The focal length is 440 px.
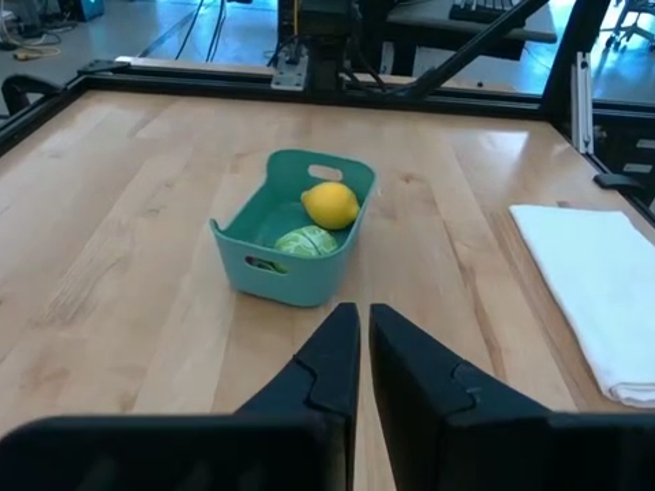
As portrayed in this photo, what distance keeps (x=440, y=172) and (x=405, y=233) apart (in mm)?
140

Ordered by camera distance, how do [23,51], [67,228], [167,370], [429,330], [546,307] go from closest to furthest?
[167,370], [429,330], [546,307], [67,228], [23,51]

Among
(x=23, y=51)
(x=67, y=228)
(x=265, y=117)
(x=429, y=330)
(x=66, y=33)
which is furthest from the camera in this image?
(x=66, y=33)

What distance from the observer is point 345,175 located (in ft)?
1.320

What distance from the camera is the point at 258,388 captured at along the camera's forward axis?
10.81 inches

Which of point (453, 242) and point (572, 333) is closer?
point (572, 333)

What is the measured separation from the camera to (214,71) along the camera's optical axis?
0.709m

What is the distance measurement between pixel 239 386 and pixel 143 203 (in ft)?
0.779

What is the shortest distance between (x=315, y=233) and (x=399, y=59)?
2.763ft

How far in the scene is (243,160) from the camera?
515 mm

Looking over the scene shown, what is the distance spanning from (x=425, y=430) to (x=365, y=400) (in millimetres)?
217

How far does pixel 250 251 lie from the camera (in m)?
0.304

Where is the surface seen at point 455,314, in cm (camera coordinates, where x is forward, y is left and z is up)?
(33.7, -9.7, -5.3)

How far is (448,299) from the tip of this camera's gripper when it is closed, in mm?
255

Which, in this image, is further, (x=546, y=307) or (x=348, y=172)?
(x=348, y=172)

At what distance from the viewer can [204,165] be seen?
0.499 meters

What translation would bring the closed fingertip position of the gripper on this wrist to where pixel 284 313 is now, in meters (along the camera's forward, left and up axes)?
(0.218, 0.042, -0.030)

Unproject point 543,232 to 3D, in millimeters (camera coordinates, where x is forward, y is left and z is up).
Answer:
(423, -207, 12)

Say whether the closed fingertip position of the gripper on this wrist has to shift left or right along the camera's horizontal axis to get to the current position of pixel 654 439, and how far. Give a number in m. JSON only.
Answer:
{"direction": "right", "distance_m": 0.017}

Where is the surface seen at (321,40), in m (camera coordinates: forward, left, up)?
(0.644, 0.009, 0.299)

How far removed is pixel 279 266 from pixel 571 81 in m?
0.563

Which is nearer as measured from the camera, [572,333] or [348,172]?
[572,333]

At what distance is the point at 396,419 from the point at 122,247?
0.349m

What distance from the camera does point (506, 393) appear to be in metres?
0.063

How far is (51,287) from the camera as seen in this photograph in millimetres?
332

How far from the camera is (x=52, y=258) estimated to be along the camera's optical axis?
35.8 cm

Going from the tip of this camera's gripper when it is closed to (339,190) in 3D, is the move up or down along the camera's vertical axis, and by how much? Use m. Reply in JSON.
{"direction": "up", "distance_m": 0.069}
